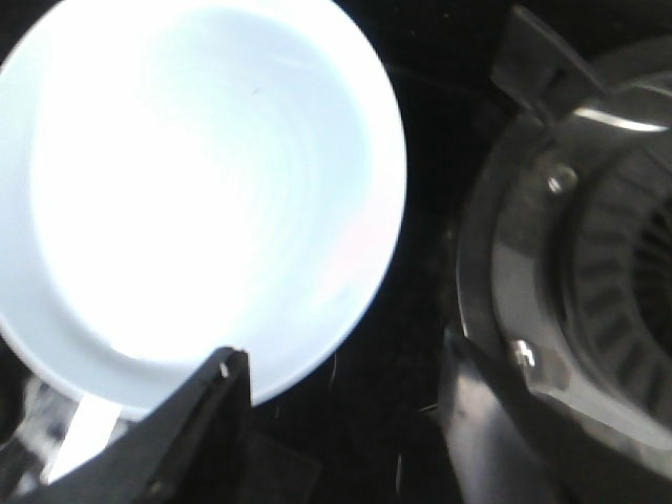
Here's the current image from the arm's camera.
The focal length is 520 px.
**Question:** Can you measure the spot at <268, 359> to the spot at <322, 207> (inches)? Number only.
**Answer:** 2.5

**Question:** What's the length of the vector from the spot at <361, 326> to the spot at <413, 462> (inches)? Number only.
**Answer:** 2.2

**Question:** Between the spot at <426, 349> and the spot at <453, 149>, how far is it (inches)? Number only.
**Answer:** 3.3

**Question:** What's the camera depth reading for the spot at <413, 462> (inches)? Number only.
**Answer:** 8.1

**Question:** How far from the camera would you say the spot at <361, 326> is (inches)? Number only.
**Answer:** 8.4

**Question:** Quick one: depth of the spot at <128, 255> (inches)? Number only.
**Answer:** 8.8

